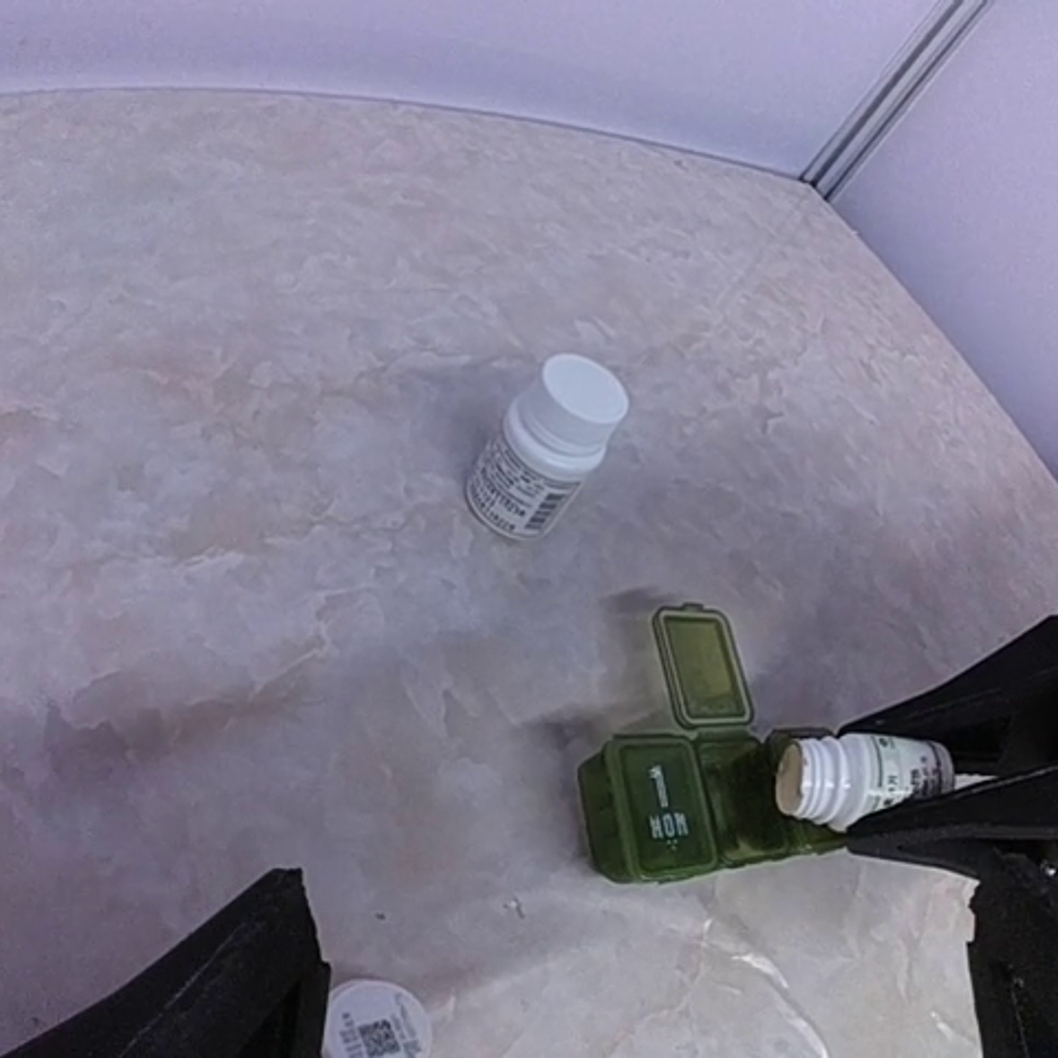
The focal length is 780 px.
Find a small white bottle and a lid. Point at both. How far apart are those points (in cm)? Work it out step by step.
Small white bottle: at (552, 441), depth ≈ 22.6 cm
Lid: at (704, 671), depth ≈ 23.8 cm
Gap in the image plane ≈ 8.3 cm
Depth gap = 23.8 − 22.6 = 1.2 cm
Straight-line distance = √(gap in the image plane² + depth gap²) = √(8.3² + 1.2²) = 8.4 cm
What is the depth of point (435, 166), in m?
0.373
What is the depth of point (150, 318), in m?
0.230
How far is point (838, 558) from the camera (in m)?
0.346
